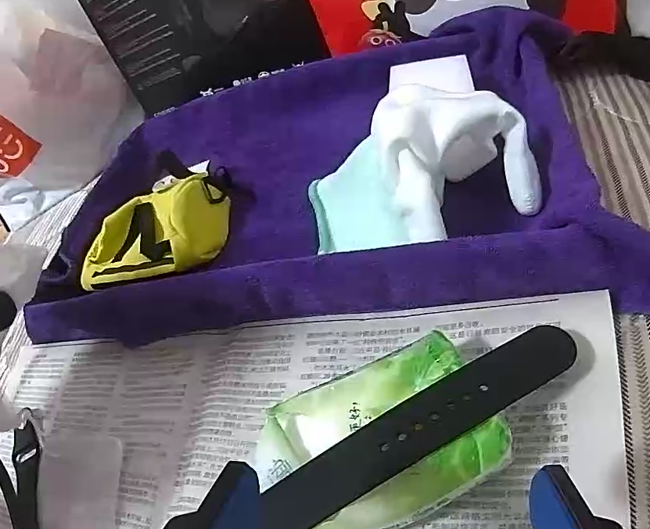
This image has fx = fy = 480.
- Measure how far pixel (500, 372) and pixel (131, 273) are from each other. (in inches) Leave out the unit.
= 8.7
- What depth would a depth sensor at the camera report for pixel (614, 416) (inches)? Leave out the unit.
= 5.4
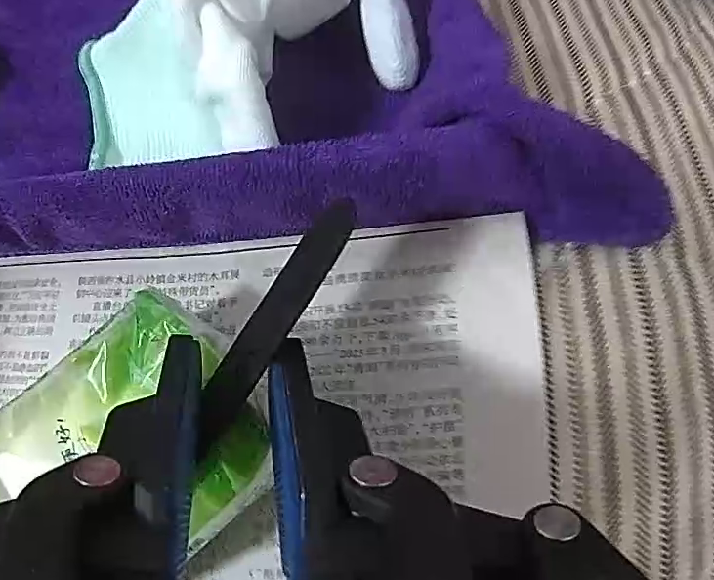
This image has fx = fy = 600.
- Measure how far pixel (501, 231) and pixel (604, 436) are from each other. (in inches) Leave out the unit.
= 2.4
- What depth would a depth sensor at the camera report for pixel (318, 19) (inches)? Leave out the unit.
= 6.7
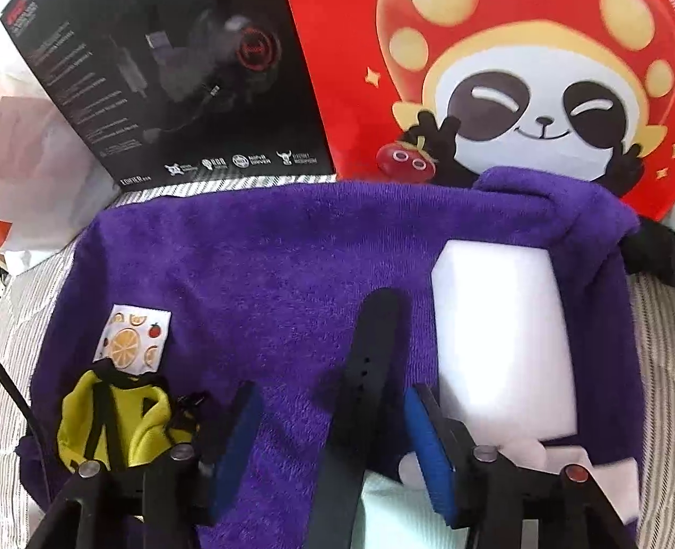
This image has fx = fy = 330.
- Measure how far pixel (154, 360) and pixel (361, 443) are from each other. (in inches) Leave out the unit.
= 4.9
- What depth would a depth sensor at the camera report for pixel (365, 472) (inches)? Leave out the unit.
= 4.4
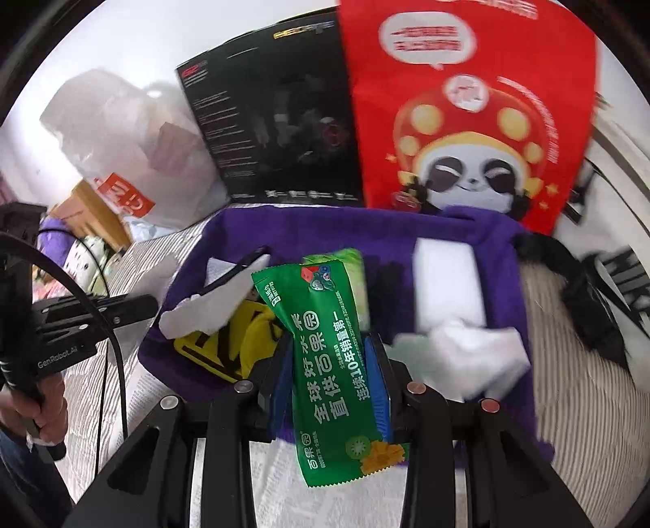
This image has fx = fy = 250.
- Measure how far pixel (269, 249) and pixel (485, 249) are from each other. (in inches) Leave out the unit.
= 8.8
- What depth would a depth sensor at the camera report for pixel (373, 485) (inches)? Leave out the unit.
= 5.0
